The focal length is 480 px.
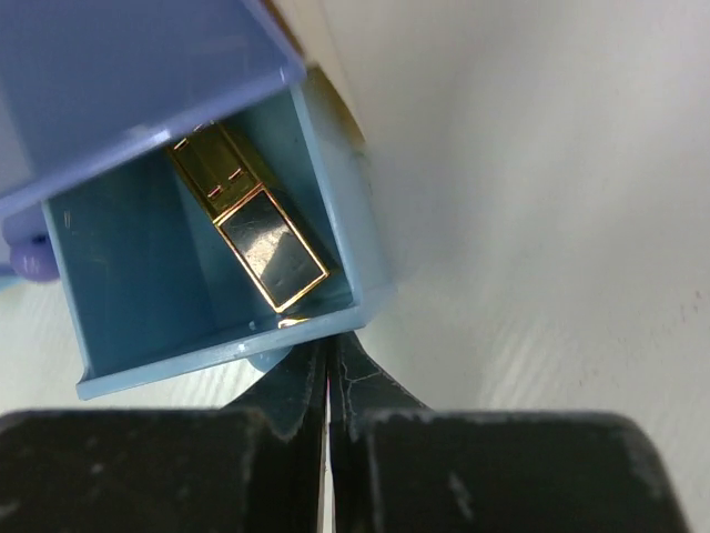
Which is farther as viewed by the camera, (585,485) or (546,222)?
(546,222)

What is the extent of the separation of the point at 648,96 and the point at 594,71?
1.8 centimetres

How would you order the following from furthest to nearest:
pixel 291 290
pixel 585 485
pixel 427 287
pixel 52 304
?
pixel 52 304, pixel 427 287, pixel 291 290, pixel 585 485

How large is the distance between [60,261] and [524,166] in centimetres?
14.5

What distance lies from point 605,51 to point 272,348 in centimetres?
14.2

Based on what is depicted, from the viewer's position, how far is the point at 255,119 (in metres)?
0.172

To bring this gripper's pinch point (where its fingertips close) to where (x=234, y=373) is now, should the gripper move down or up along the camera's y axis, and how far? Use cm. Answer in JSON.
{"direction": "down", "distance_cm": 2.5}

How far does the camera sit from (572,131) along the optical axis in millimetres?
161

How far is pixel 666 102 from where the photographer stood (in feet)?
0.513

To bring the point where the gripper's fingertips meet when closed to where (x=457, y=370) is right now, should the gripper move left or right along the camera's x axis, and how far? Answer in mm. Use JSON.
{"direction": "right", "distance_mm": 45}

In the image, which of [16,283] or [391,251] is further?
[16,283]

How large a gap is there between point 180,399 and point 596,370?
0.155 metres

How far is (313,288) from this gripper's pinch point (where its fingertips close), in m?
0.011

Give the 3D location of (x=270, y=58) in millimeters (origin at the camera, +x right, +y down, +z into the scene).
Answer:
(-17, -41, 93)

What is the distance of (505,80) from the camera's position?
0.539 feet

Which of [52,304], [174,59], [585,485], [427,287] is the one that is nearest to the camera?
[585,485]

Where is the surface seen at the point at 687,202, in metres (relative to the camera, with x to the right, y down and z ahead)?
(0.105, -0.020, 0.156)

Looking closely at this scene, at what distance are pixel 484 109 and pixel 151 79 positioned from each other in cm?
11.2

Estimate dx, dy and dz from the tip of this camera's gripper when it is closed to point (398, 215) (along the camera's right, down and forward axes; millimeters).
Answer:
(24, -35, 23)

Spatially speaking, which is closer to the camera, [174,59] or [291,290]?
[174,59]

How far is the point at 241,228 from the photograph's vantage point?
152 mm

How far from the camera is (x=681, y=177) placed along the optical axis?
156mm

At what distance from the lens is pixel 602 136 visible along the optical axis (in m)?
0.160

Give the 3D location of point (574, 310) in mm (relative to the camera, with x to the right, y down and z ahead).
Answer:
(73, 15, 163)

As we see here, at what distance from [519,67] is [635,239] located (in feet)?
0.224

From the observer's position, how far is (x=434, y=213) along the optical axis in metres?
0.170

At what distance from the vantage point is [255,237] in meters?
0.151
